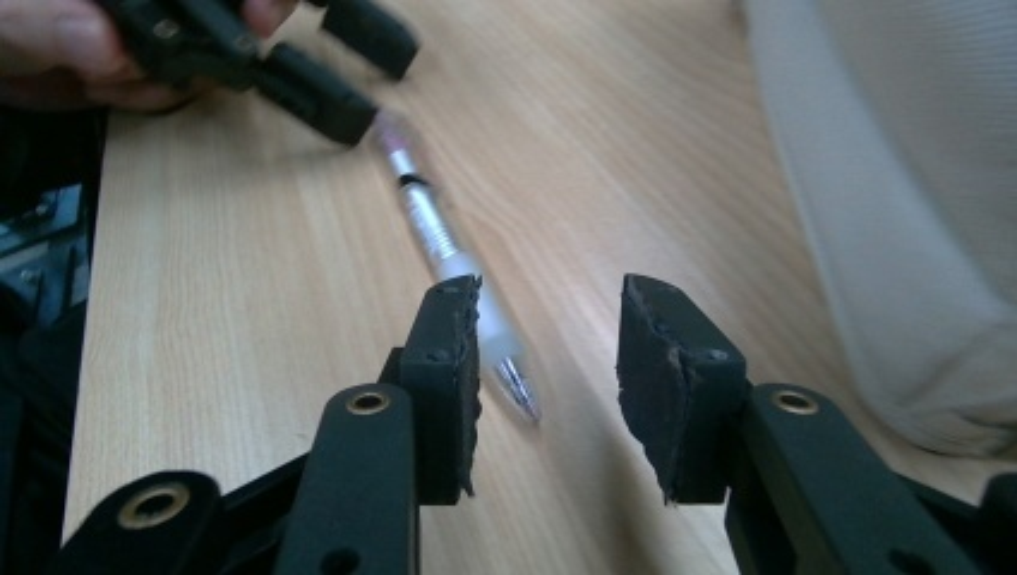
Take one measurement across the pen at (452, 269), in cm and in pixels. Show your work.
Real span ≈ 1.3 cm
Opposite edges: (438, 277), (474, 258)
Span in pixels = √((474 - 438)² + (277 - 258)²) = 41 px
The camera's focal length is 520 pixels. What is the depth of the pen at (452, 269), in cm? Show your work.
Distance from the camera = focal length × real span / span in pixels = 520 × 1.3 / 41 = 16.5 cm
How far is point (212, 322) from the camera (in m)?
0.165
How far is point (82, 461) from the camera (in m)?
0.143
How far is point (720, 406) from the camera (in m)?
0.072
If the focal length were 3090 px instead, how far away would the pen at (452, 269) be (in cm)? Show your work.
Distance from the camera = focal length × real span / span in pixels = 3090 × 1.3 / 41 = 98.0 cm
